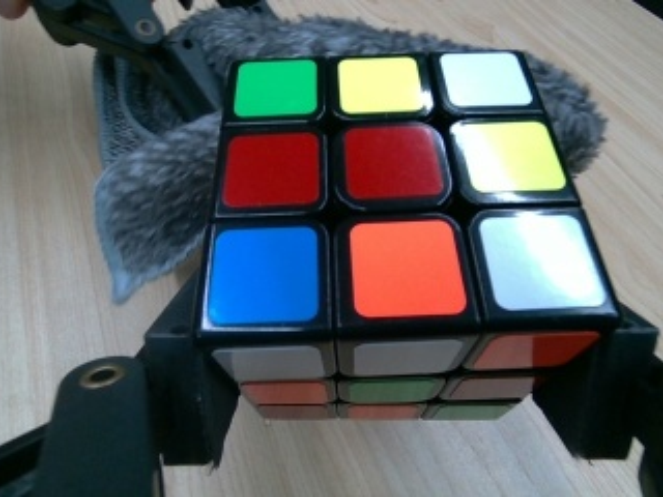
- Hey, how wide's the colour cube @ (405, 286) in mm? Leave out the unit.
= 59
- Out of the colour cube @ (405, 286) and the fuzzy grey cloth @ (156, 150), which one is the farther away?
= fuzzy grey cloth
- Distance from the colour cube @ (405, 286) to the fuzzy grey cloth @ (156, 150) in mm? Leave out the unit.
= 99
